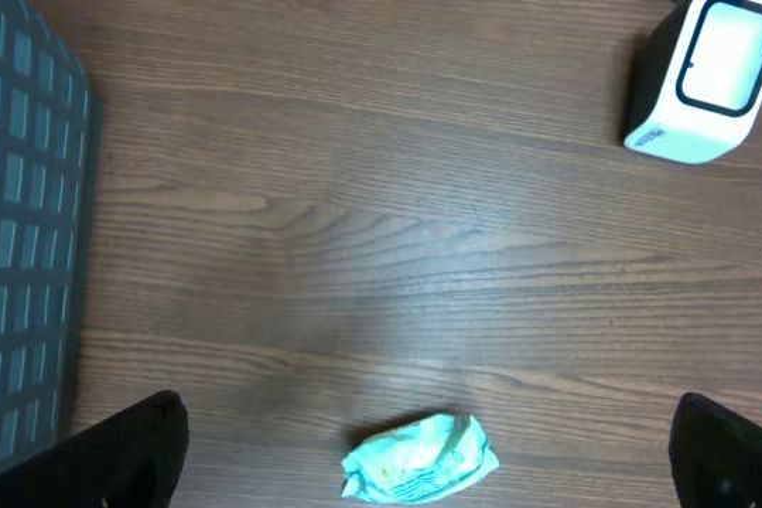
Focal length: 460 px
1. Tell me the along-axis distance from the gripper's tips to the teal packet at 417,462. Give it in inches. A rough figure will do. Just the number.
7
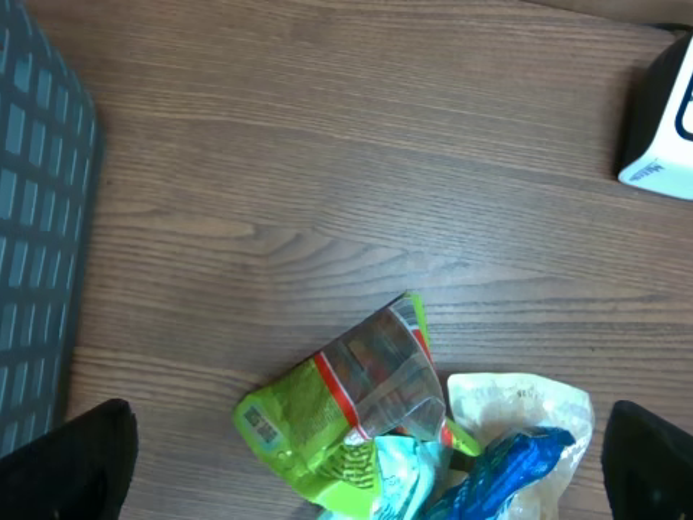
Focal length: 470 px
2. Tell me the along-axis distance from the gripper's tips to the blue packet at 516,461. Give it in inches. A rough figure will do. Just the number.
5
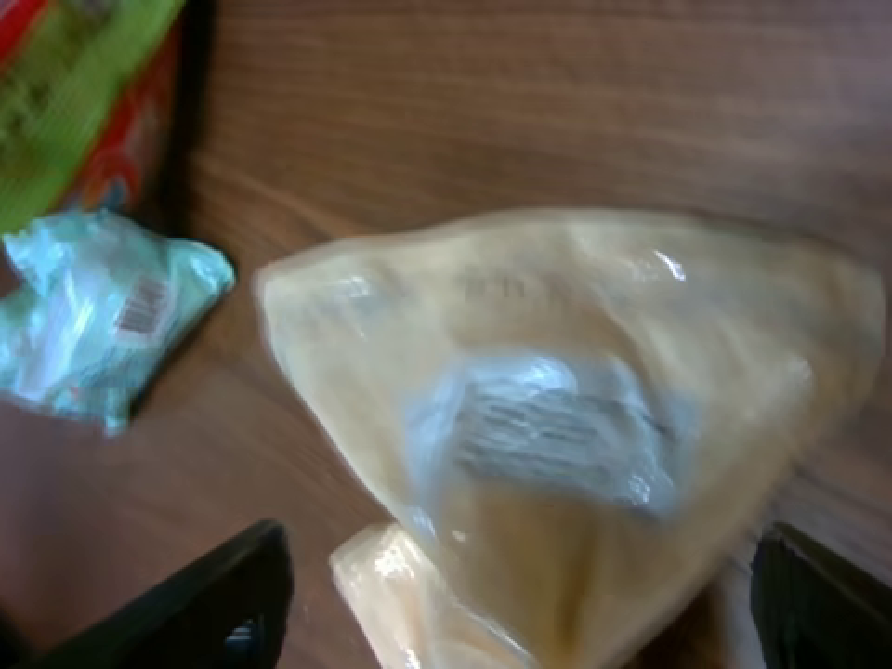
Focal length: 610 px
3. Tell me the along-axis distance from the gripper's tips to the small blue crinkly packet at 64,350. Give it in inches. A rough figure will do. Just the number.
5
